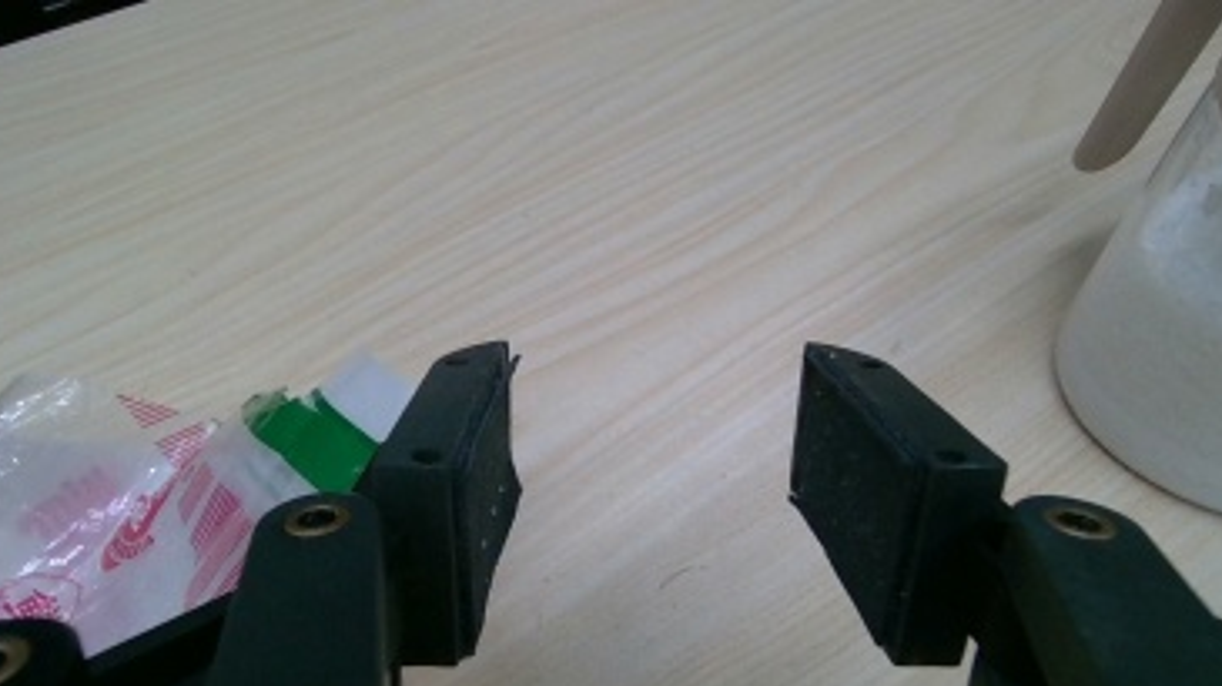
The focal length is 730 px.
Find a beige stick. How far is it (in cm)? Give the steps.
Location: (1146, 81)
Edges: (1126, 64), (1170, 95)
Apparent size = √((1170 - 1126)² + (95 - 64)²) = 54 px
Actual size ≈ 1.4 cm
Depth = focal length · actual size / apparent size = 730 · 1.4 / 54 = 18.9 cm
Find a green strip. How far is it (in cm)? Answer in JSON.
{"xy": [309, 440], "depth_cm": 12.6}
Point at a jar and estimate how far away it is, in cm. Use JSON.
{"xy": [1186, 336], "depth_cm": 14.7}
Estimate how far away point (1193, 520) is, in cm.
16.8
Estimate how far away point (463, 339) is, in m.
0.218
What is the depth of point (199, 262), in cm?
25.0
